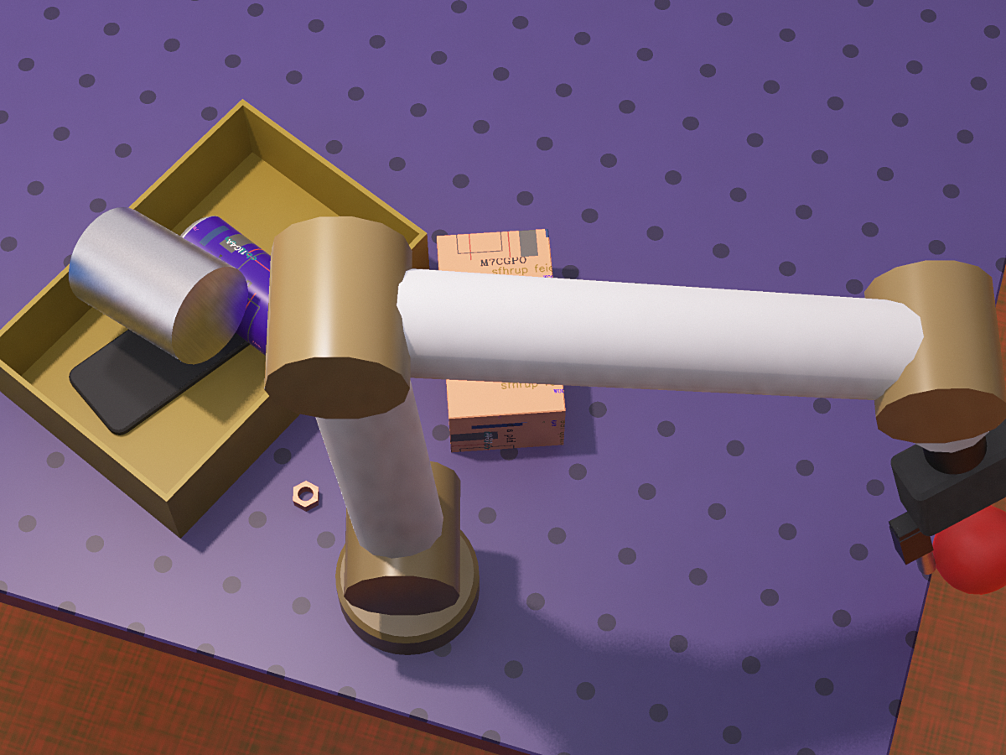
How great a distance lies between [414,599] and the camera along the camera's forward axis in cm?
151.8

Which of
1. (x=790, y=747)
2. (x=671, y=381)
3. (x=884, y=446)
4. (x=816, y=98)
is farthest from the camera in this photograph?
(x=816, y=98)

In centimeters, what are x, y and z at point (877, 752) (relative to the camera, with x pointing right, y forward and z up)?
(27.8, 157.0, -27.8)

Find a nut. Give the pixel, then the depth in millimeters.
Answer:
[303,489], 1658 millimeters

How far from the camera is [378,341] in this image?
46.52 inches

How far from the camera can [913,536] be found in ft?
4.883

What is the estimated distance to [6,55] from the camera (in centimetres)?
184.6

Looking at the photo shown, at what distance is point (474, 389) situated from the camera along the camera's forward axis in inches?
64.18

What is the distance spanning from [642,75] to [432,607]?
55.2 cm

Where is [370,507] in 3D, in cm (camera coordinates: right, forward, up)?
(-8.8, 140.1, -8.7)

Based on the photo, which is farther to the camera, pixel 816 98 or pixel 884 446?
pixel 816 98

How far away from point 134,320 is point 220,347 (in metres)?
0.074

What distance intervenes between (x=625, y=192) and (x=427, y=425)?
10.70 inches

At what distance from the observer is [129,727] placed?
7.319 ft

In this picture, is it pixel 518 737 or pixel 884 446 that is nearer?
pixel 518 737

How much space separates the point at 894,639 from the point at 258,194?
25.21 inches

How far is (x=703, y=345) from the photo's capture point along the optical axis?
126.4cm

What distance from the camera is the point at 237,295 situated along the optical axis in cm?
162.9
